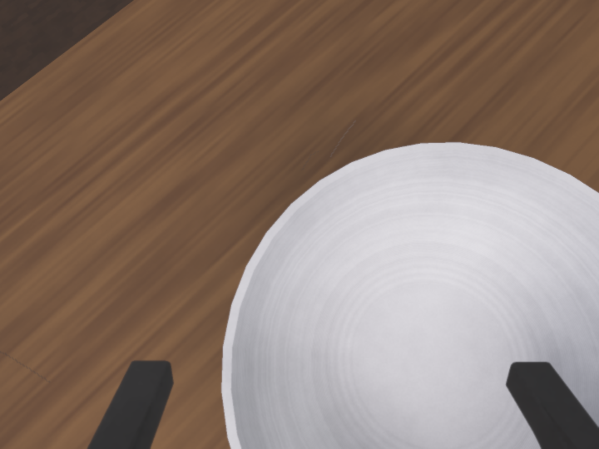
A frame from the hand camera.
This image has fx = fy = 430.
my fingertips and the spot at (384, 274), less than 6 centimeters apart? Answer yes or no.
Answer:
no
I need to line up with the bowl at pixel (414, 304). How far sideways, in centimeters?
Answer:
right: 3.9
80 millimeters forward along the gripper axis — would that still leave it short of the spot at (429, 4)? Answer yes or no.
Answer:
yes
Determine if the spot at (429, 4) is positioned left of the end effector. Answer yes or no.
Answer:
no
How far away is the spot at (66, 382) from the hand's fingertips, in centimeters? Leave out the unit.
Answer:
13.7
